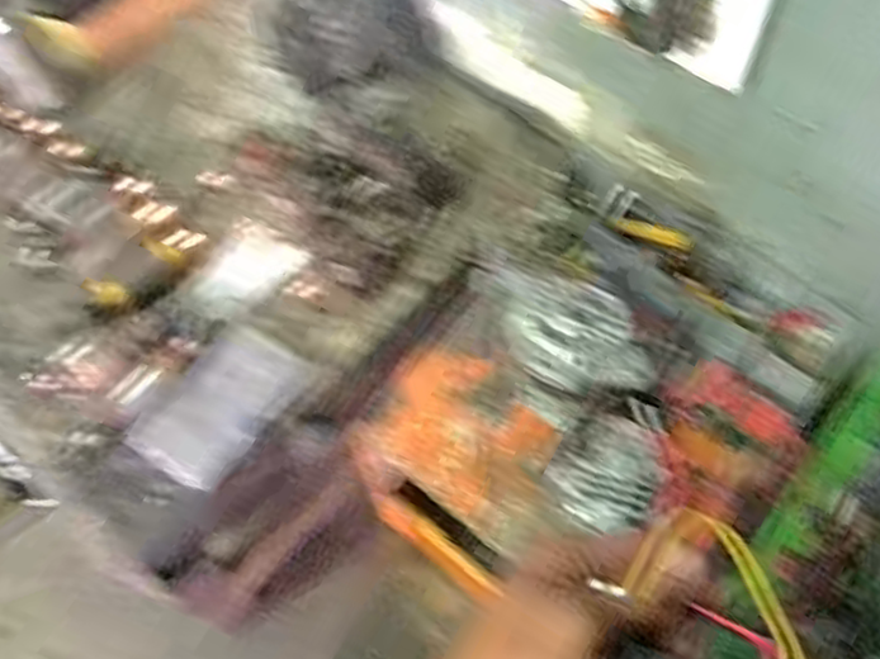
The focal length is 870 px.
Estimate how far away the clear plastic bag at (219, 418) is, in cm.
96.6
